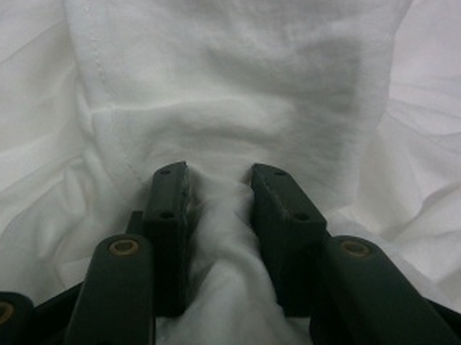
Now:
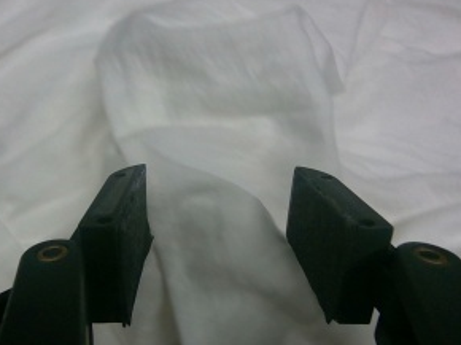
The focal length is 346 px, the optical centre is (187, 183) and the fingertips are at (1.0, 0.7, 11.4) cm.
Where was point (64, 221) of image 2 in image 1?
[14, 178]
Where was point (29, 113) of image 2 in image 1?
out of view
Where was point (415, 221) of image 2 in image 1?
out of view
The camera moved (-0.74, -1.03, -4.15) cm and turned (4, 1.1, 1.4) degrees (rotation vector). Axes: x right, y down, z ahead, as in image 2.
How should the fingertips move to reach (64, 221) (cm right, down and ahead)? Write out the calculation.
Match in image 1: (14, 178)
Lens distortion: small
With the camera's turn undone = (14, 178) rotated by (-4, -1.1, -1.4) degrees = (6, 207)
Parallax in x = 6 - 64 = -58 px
Pixels from centre = 6 - 187 = -181 px
Depth = (focal length × move right - pixels from centre × move ahead) / parallax = (346 × (-0.74) - (-181) × (-4.15)) / (-58) = (-256.04 - 751.15) / (-58) = -1007.19 / (-58) = 17.4 cm
Right of the camera = (x - centre x) × depth / focal length = (64 - 187) × 17.4 / 346 = -6.2 cm
Down from the camera = (y - centre y) × depth / focal length = (221 - 183) × 17.4 / 346 = 1.9 cm
Offset = (right, down, depth) - fingertips = (-6.2, 1.9, 17.4) - (1.0, 0.7, 11.4) = (-7.2, 1.2, 6.0) cm
Between the fingers? no
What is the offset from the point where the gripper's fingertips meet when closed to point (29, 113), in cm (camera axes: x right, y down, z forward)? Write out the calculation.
Match in image 1: out of view, so can't triangulate
Estimated depth ≈ 19.2 cm
Right of the camera = (x - centre x) × depth / focal length = (29 - 187) × 19.2 / 346 = -8.8 cm
Down from the camera = (y - centre y) × depth / focal length = (113 - 183) × 19.2 / 346 = -3.9 cm
Offset = (right, down, depth) - fingertips = (-8.8, -3.9, 19.2) - (1.0, 0.7, 11.4) = (-9.8, -4.6, 7.8) cm
Between the fingers? no
